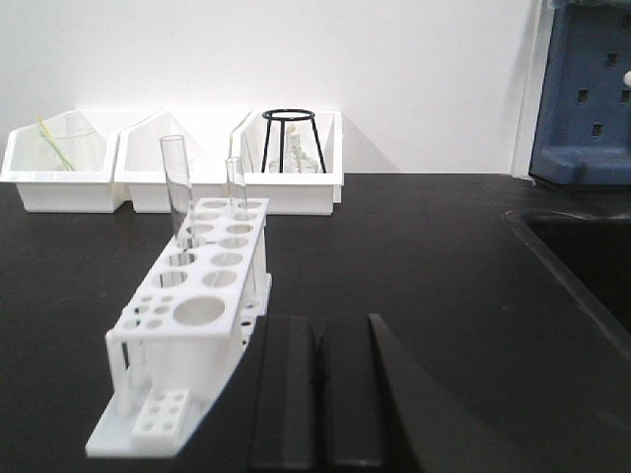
Q1. Pushing a blind up over this picture from the bottom, which disappears first: the black benchtop or the test tube?
A1. The black benchtop

Q2. To make the test tube's bounding box enclose the black benchtop as well, do you extend it on the right or left side?
A2. Right

Q3. In a swap of the black benchtop and the test tube, is the test tube's trip across the image toward the right or left?
A3. Right

Q4. Suppose the image is a map with north at the top. Is the black benchtop north of the test tube?
A4. No

